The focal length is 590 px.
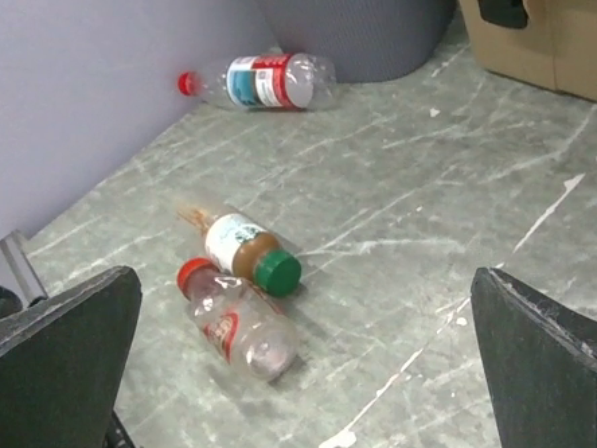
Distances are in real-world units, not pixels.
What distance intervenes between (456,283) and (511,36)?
251 mm

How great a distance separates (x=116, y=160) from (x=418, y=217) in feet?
1.482

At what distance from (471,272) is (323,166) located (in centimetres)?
22.0

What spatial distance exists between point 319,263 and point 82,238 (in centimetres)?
32.5

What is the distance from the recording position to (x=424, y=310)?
472mm

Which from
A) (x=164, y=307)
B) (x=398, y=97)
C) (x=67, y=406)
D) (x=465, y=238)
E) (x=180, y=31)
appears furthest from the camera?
(x=180, y=31)

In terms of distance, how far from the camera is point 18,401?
0.311 feet

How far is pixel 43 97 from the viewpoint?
71.8 cm

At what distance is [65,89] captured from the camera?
72.7cm

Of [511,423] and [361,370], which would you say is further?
[361,370]

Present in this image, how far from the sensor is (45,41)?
2.270ft

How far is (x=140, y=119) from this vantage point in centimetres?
79.9

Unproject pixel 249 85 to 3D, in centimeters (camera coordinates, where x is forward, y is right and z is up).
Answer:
(70.4, -5.9, 16.7)

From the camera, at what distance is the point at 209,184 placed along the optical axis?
689 mm

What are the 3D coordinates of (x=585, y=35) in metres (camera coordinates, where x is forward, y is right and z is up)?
(0.480, 0.245, 0.161)

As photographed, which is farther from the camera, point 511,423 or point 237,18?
point 237,18

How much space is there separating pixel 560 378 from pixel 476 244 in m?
0.417

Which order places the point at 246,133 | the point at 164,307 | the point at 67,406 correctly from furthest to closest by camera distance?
the point at 246,133
the point at 164,307
the point at 67,406

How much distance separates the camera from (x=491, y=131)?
0.571 metres

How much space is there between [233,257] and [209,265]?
0.036m

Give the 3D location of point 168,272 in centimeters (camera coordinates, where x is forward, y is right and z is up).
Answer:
(61.9, -13.5, -5.0)

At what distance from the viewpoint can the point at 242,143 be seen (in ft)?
2.354

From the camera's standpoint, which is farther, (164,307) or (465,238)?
(164,307)
